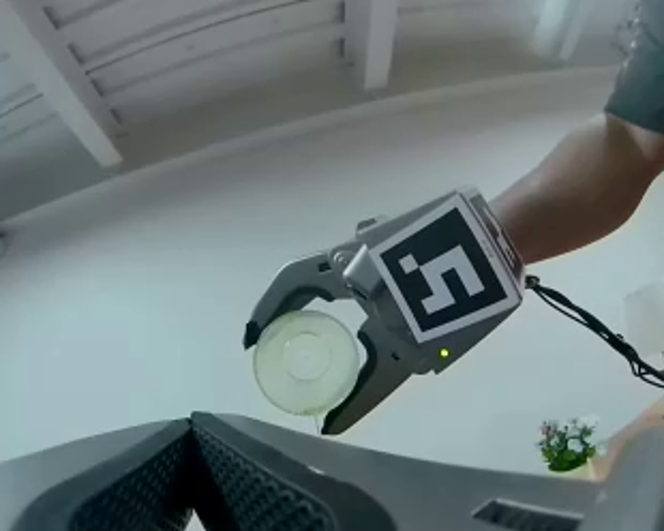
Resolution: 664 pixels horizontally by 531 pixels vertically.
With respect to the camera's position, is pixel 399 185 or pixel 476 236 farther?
pixel 399 185

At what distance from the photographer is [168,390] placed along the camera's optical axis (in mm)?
1264

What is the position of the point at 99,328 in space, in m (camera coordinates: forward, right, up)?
(1.330, -1.142, -0.350)

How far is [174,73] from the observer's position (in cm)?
139.6

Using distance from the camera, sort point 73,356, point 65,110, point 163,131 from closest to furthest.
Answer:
point 65,110 < point 73,356 < point 163,131

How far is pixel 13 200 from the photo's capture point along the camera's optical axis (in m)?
1.43

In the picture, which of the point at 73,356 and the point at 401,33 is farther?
the point at 401,33

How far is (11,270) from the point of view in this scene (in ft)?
4.54

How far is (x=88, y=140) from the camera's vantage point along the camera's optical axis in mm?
1229

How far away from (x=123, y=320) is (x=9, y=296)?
36.78 inches

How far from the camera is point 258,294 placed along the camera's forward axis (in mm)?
1463

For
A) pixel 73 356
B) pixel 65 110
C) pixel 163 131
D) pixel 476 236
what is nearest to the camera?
pixel 476 236

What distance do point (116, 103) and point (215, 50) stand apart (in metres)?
0.63

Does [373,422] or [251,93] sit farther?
[251,93]

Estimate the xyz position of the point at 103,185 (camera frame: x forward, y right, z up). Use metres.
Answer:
(1.530, -1.304, 0.488)

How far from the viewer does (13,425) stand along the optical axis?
1.06m

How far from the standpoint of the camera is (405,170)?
172.9 centimetres

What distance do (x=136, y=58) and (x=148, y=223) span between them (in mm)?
904

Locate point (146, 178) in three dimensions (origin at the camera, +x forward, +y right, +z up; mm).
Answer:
(1620, -1045, 520)

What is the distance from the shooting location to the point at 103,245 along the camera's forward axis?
1.50 meters

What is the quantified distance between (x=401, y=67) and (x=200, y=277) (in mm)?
1664

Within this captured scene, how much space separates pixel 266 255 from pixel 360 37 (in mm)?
1185

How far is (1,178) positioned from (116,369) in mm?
1605
